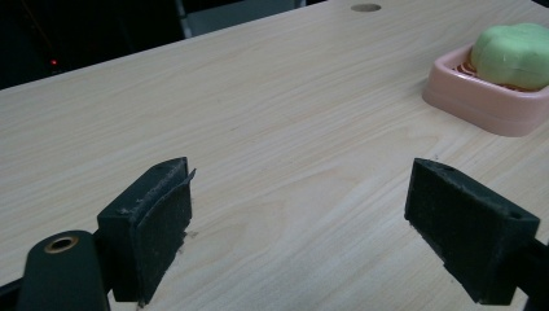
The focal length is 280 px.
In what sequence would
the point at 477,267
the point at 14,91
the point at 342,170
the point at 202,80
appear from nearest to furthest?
the point at 477,267 → the point at 342,170 → the point at 202,80 → the point at 14,91

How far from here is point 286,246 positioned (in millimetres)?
163

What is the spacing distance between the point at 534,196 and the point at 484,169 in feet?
0.097

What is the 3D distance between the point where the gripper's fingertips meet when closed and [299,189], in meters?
0.081

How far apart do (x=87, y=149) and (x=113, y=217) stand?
225mm

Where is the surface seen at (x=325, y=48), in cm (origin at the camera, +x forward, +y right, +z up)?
(35.5, 6.4, 13.5)

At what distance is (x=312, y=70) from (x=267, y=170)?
158mm

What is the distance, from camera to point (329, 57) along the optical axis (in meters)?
0.336

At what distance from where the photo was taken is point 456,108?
233mm

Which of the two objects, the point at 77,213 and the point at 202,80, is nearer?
the point at 77,213

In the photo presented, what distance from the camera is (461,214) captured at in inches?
2.82

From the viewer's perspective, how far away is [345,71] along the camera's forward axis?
0.308 m

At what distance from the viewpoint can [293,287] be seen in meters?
0.146

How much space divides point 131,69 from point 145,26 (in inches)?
21.68

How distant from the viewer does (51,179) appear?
221mm

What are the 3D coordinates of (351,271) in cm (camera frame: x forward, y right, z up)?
(14.9, 4.1, -6.2)

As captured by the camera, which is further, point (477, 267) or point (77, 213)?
point (77, 213)

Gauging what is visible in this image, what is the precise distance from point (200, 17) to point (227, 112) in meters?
0.806

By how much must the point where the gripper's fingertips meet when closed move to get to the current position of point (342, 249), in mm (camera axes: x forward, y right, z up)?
(45, 29, -46)

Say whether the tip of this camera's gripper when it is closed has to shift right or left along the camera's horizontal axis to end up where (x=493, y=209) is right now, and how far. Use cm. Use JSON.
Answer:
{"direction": "right", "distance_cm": 4.0}

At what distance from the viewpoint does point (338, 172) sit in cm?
20.1

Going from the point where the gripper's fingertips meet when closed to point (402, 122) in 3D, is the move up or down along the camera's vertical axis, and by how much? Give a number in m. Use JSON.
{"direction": "up", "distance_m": 0.036}

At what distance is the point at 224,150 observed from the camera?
229mm

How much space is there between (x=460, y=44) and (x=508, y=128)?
0.173 meters

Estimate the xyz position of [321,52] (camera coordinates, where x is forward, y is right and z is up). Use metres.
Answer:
(0.349, 0.059, 0.128)

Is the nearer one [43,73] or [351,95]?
[351,95]

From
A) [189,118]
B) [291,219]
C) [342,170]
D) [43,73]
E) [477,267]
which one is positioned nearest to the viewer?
[477,267]
